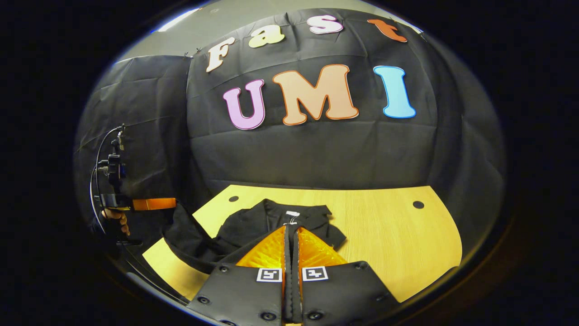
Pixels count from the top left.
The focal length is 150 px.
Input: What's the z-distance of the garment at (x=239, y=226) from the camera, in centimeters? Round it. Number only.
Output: 47
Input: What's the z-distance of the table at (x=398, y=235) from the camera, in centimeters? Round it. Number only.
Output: 31
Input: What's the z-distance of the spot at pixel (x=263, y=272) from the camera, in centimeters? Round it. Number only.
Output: 7
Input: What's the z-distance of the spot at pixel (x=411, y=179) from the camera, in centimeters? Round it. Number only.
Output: 54
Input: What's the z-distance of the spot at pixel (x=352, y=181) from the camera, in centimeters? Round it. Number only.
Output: 67
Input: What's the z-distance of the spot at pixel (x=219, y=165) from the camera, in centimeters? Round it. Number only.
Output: 94
